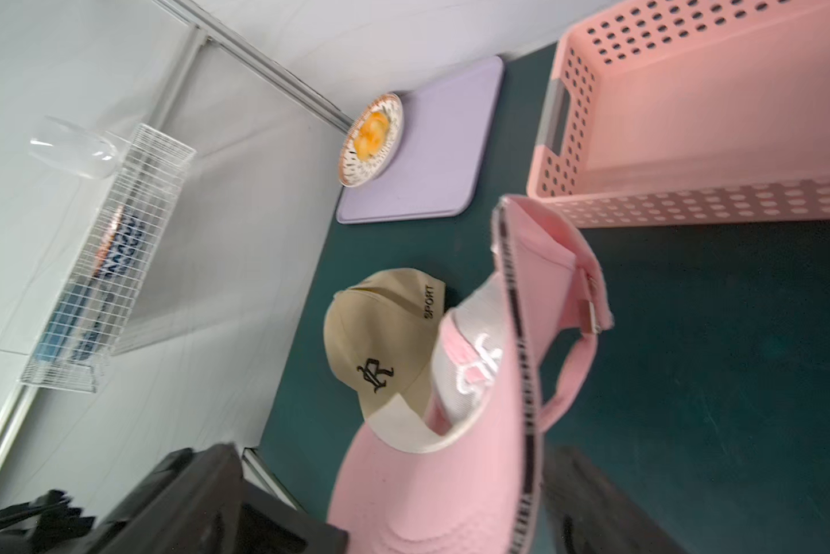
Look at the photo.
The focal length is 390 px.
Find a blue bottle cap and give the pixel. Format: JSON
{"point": null}
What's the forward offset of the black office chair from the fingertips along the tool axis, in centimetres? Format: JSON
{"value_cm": null}
